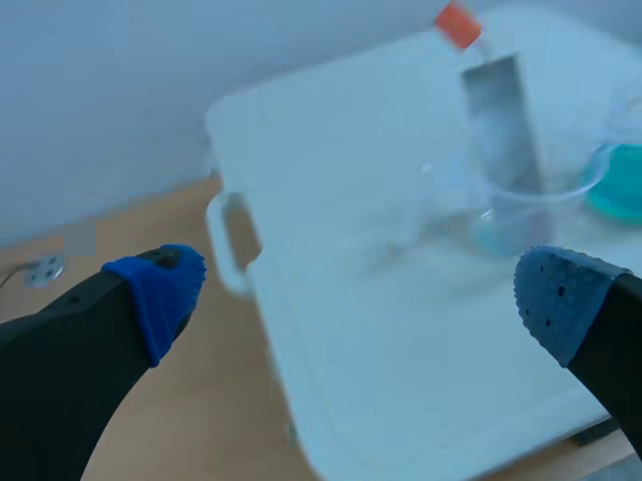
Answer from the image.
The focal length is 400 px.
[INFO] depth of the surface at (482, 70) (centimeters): 29
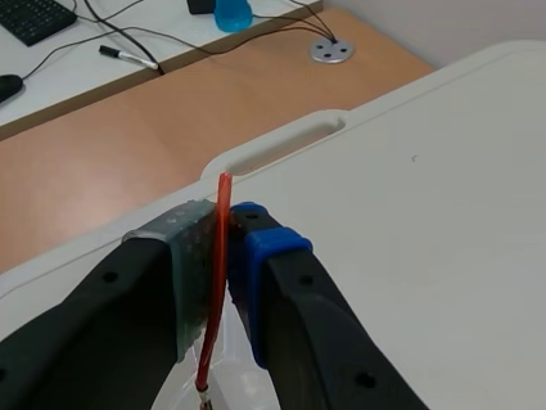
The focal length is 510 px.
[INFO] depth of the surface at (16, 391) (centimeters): 6
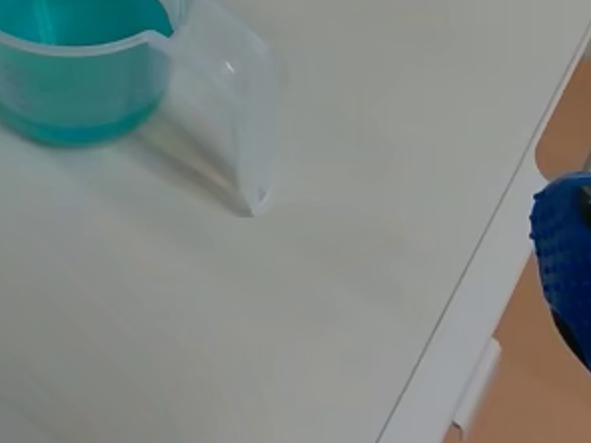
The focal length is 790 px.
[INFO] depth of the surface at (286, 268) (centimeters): 32
